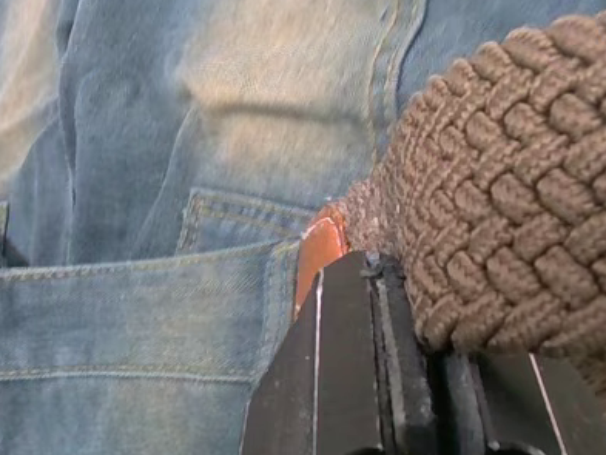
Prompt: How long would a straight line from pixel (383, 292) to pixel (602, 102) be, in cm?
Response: 3.3 centimetres.

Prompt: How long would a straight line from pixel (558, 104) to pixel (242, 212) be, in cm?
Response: 17.8 centimetres.

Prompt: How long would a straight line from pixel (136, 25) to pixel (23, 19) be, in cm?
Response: 19.0 centimetres.

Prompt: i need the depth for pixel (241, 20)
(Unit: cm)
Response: 27.0 centimetres.

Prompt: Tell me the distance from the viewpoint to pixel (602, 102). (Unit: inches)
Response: 2.4 inches.

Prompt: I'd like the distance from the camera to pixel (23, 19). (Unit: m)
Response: 0.464 metres.

